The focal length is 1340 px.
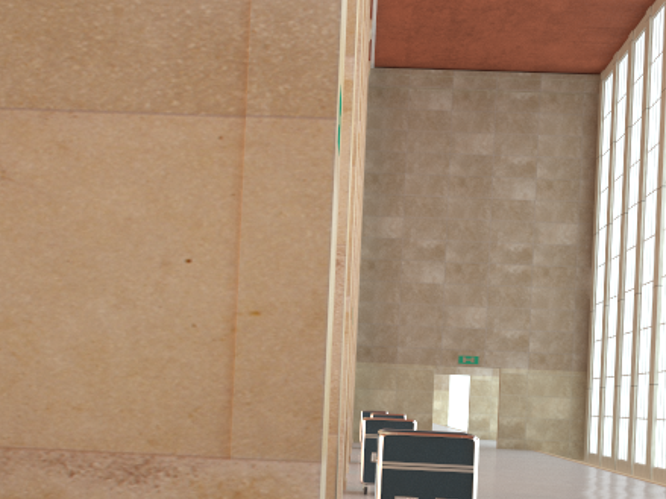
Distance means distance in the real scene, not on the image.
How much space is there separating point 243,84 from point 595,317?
5424 cm

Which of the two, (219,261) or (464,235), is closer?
(219,261)

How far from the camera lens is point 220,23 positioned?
8.30 m

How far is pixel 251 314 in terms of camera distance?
8069 millimetres

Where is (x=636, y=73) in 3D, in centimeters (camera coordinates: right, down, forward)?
(1212, -696, 5510)

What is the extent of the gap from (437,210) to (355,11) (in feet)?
156

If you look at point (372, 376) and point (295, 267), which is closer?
point (295, 267)

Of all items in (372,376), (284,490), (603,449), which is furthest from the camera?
(372,376)

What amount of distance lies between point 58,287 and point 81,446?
0.98 m

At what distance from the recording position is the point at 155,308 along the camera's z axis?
811 centimetres

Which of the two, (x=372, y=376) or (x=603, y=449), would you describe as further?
(x=372, y=376)

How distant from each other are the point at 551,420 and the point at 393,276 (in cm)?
980

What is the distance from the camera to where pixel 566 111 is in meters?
62.9

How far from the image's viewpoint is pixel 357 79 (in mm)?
21677

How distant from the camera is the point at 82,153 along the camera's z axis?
8231 mm

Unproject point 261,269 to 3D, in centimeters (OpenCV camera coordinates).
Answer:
(-43, 12, 810)

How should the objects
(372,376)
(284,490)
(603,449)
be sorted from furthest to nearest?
(372,376) > (603,449) > (284,490)

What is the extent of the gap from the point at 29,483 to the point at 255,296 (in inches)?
69.9

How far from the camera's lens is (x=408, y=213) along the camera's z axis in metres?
62.5

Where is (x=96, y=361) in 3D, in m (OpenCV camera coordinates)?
(-1.44, 0.68, 8.08)

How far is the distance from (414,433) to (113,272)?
258 inches

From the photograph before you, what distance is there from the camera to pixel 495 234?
205 feet

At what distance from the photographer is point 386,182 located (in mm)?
62724
